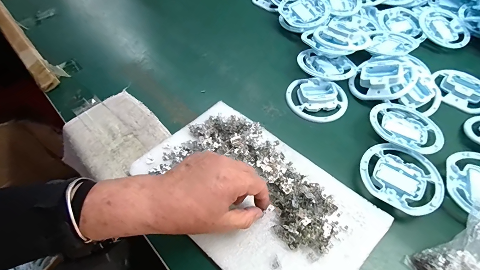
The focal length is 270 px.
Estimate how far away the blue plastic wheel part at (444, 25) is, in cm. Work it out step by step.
Edge pixels: (419, 15), (469, 40)
Actual size ≈ 12.0 cm
Apparent size = √((469 - 419)² + (40 - 15)²) = 56 px
Depth = focal length · actual size / apparent size = 270 · 12.0 / 56 = 57.9 cm
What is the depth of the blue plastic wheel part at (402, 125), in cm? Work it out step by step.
Edge pixels: (369, 114), (444, 141)
Actual size ≈ 12.5 cm
Apparent size = √((444 - 369)² + (141 - 114)²) = 80 px
Depth = focal length · actual size / apparent size = 270 · 12.5 / 80 = 42.2 cm
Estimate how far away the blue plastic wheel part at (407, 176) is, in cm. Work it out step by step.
Edge pixels: (362, 155), (443, 199)
Actual size ≈ 12.7 cm
Apparent size = √((443 - 362)² + (199 - 155)²) = 92 px
Depth = focal length · actual size / apparent size = 270 · 12.7 / 92 = 37.3 cm
